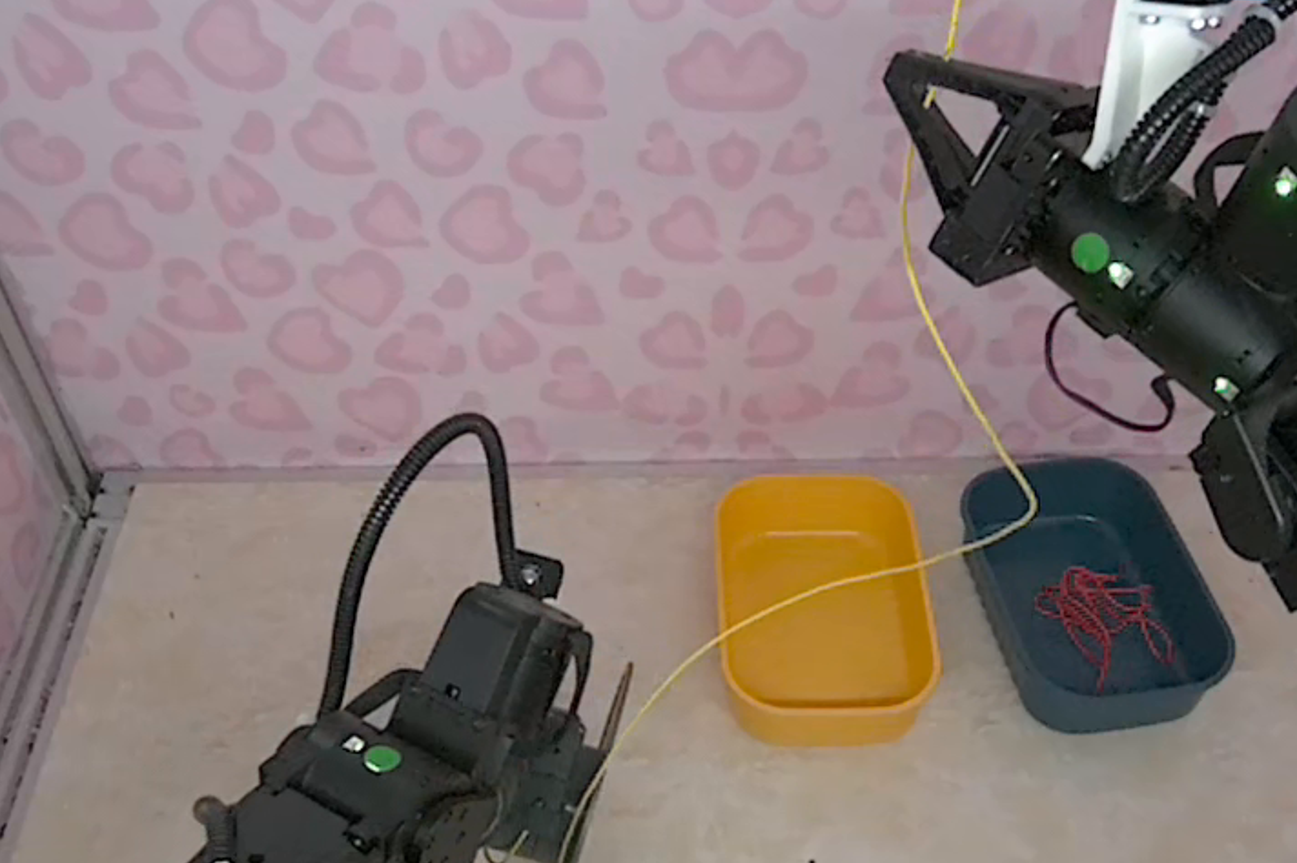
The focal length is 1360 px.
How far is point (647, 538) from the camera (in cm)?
119.4
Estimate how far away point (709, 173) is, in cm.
104.2
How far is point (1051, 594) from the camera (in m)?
1.114
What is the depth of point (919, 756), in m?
1.042
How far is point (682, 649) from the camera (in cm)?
110.8
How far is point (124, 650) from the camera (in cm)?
112.2
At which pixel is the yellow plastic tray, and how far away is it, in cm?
(824, 603), 78.2 cm
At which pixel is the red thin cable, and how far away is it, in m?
(1092, 607), 1.077 m
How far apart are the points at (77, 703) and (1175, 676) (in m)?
0.874
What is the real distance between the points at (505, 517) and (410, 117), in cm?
44.7
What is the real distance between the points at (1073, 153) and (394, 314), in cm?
73.2
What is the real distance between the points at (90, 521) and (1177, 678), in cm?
94.7
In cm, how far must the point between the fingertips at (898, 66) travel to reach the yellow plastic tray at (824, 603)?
30.5
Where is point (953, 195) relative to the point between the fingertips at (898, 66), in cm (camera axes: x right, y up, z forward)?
2.0, -6.1, -1.8
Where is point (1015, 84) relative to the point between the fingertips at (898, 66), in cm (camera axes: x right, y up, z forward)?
3.7, -2.6, -4.9
